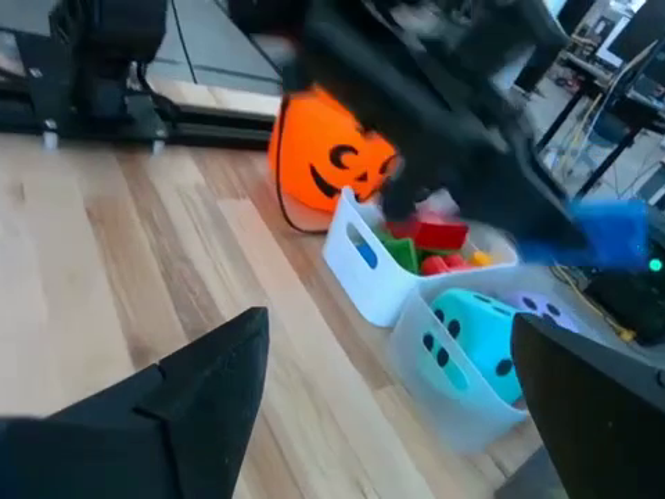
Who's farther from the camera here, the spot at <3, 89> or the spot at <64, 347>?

the spot at <3, 89>

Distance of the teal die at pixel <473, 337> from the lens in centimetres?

approx. 36.3 cm

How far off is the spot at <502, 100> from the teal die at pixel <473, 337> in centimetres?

approx. 18.8 cm

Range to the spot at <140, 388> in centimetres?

approx. 6.7 cm

